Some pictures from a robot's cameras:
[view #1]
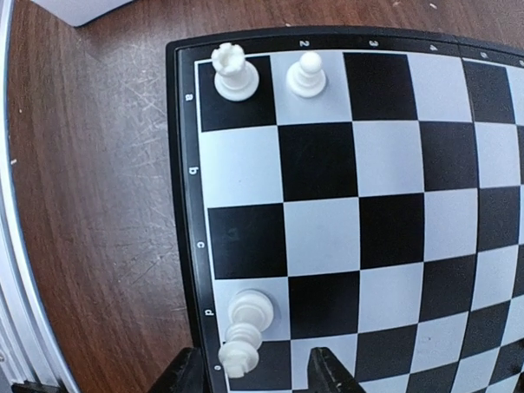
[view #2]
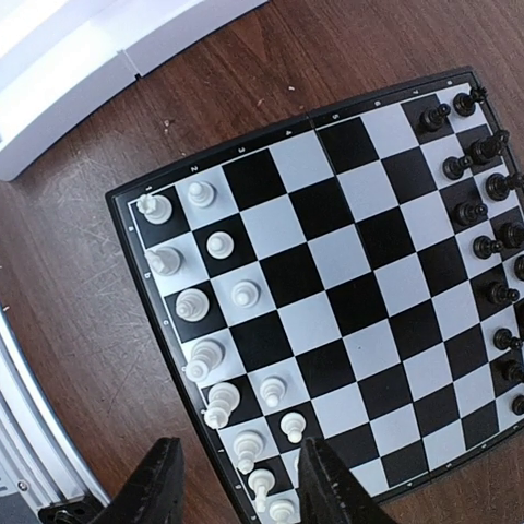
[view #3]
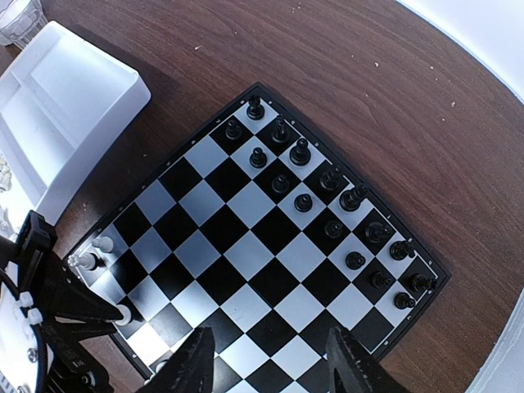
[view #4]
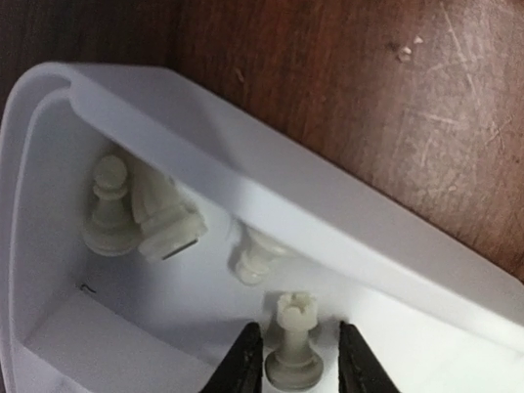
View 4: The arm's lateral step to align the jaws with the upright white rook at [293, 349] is 0.2 centimetres left.
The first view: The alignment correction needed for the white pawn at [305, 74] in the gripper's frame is 1.8 centimetres right and 9.1 centimetres up.
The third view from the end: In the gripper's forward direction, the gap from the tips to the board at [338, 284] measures 13.3 centimetres.
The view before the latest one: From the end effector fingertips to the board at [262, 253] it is 14.0 centimetres.
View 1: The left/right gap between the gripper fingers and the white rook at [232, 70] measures 0.8 centimetres left.
